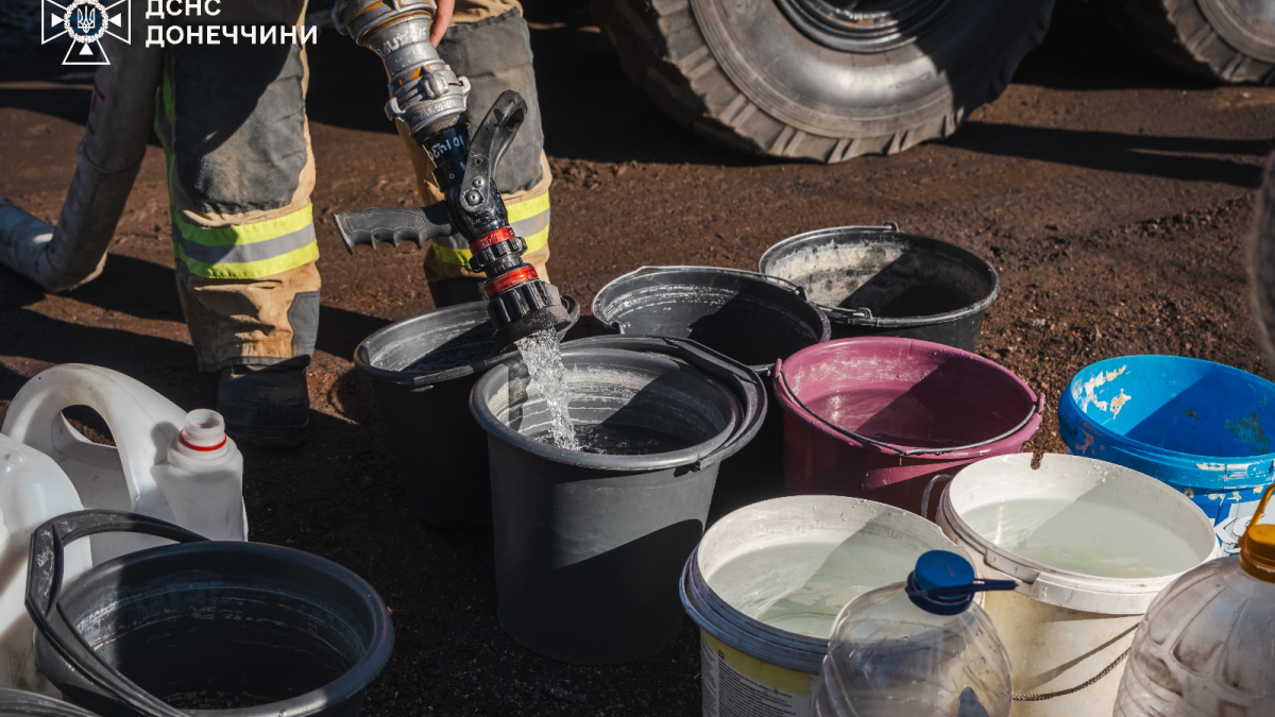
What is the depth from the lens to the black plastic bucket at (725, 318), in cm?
368.7
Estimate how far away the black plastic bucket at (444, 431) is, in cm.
352.4
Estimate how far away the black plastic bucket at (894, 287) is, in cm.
381.2
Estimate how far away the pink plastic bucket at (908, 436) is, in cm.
347.4
